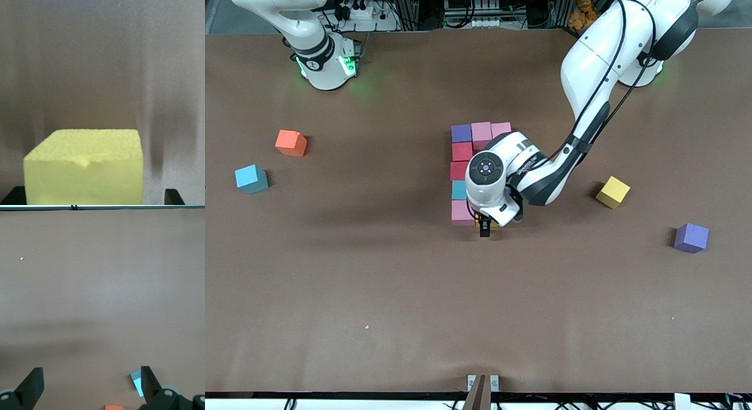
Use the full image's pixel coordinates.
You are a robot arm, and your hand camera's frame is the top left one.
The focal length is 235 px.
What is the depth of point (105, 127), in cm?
16.8
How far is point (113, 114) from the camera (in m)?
0.166
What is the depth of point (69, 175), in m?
0.106
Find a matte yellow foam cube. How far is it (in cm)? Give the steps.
Location: (85, 196)
Opposite edges: (25, 191), (142, 191)
Apparent size = 142 - 25 = 117 px
Actual size ≈ 5.4 cm
Depth = focal length · actual size / apparent size = 235 · 5.4 / 117 = 10.8 cm
